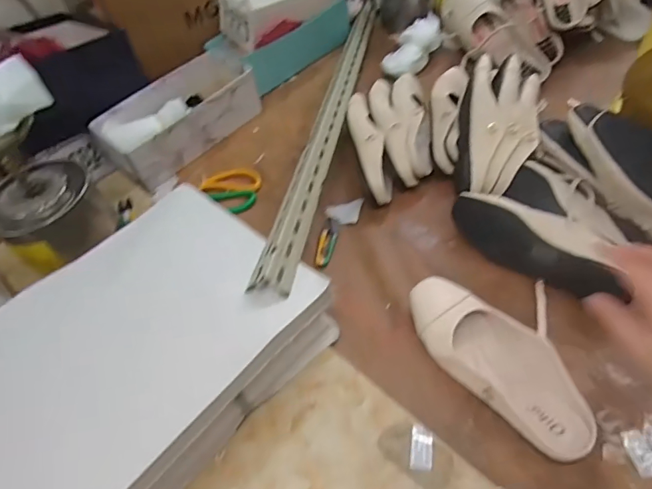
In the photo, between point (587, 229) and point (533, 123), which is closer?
point (587, 229)

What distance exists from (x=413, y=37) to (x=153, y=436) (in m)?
0.81

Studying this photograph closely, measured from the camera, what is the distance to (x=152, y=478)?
383 millimetres

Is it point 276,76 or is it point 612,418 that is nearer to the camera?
point 612,418

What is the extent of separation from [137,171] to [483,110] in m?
0.51

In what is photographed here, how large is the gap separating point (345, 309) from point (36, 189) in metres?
0.42

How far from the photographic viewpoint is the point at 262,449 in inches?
17.96

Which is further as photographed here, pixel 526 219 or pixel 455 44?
pixel 455 44

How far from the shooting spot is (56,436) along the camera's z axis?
0.53 m

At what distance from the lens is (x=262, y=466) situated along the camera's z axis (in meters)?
0.45

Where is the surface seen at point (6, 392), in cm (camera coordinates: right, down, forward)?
(-34.6, 16.1, 48.4)

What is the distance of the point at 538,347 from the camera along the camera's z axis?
0.47 m

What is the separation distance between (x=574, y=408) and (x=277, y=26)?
0.76m

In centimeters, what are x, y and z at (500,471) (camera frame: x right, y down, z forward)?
(17.0, 22.1, 43.4)

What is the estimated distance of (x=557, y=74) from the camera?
2.650ft

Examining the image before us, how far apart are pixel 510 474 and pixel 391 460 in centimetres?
11.5

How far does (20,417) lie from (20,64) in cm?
38.1

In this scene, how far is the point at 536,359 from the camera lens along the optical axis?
1.553ft

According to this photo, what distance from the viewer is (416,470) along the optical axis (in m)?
0.43

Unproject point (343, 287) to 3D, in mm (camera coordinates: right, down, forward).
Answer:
(23, 56, 585)

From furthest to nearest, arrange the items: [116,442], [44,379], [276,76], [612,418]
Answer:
[276,76], [116,442], [44,379], [612,418]

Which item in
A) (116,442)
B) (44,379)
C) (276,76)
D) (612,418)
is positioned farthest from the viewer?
(276,76)

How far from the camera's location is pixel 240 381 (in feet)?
1.44
